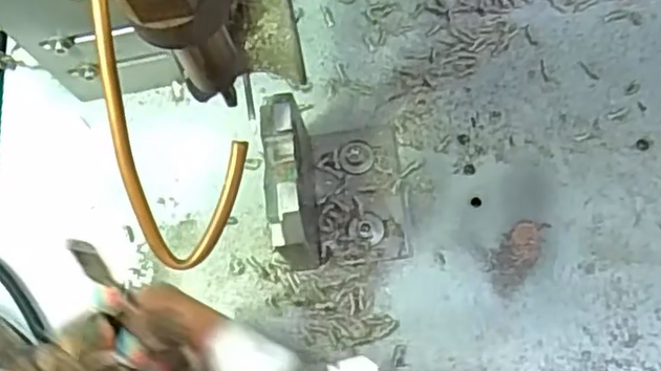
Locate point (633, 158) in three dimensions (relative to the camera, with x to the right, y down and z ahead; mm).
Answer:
(106, -9, 238)

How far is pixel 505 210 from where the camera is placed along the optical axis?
0.24 m

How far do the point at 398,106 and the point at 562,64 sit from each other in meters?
0.06

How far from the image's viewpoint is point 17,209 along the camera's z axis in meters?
0.27

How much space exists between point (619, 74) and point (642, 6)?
0.03 meters

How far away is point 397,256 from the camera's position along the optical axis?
9.23 inches

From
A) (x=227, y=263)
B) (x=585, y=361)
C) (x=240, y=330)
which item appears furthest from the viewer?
(x=227, y=263)

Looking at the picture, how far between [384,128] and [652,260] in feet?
0.33

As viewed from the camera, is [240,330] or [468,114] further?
[468,114]

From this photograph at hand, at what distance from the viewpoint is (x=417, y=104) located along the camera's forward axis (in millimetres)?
253

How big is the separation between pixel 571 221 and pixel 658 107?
0.05m

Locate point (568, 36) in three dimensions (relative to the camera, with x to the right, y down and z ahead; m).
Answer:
(0.090, -0.056, 0.257)

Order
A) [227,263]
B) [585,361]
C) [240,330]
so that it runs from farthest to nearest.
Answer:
1. [227,263]
2. [585,361]
3. [240,330]

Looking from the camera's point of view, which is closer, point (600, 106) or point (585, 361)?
point (585, 361)

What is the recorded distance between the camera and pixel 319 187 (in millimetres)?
246

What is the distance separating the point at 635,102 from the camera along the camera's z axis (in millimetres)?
245

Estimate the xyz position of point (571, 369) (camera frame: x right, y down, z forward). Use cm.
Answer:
(7.6, 5.8, 21.6)

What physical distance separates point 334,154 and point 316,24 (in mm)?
59

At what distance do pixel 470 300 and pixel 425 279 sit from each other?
16 mm

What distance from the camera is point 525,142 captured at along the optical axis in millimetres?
245

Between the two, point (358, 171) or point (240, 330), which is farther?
point (358, 171)

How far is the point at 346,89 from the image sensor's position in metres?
0.26

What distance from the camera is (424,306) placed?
22.9cm
